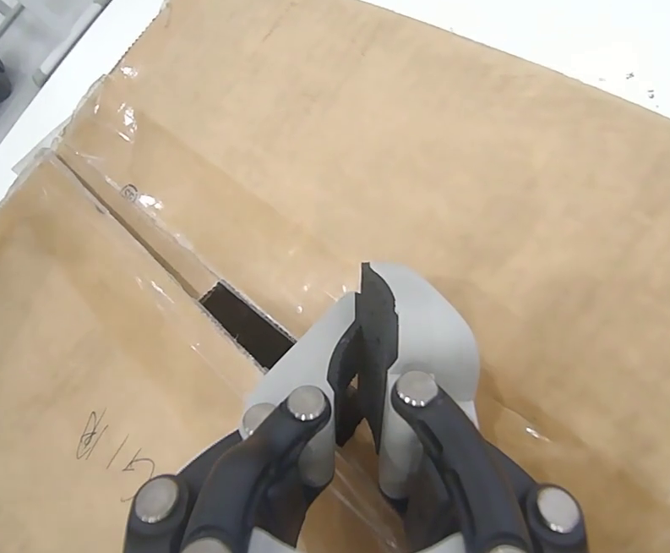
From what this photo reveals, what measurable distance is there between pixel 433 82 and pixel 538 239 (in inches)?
2.30

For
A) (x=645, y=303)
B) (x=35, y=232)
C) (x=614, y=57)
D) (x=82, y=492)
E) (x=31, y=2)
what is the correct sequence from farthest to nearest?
(x=31, y=2) > (x=614, y=57) > (x=35, y=232) > (x=82, y=492) > (x=645, y=303)

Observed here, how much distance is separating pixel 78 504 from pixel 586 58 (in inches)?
15.25

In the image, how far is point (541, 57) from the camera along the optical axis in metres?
0.298

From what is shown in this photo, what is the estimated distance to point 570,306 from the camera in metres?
0.094

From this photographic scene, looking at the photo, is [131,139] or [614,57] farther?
[614,57]

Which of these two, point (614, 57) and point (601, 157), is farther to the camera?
point (614, 57)

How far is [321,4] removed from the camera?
157 millimetres

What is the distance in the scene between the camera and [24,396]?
6.01 inches

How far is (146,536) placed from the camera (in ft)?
0.211

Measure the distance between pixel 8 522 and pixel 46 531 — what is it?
0.065ft

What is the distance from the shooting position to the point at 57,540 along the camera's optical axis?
128mm

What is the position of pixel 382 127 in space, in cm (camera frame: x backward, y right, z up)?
(-12.5, 1.3, 4.5)

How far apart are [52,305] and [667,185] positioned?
206mm

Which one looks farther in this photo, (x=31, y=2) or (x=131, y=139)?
(x=31, y=2)

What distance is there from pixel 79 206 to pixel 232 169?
0.069m

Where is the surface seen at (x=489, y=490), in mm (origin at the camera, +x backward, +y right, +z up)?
(-64, 25, -36)

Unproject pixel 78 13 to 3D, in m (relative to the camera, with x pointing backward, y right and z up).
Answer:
(-1.810, -1.123, 1.135)

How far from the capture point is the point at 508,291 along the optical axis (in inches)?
3.94

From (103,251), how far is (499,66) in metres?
0.152

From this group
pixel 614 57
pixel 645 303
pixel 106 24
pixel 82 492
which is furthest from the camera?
pixel 106 24

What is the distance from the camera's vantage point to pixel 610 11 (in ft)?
0.943

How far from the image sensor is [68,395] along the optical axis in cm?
14.5
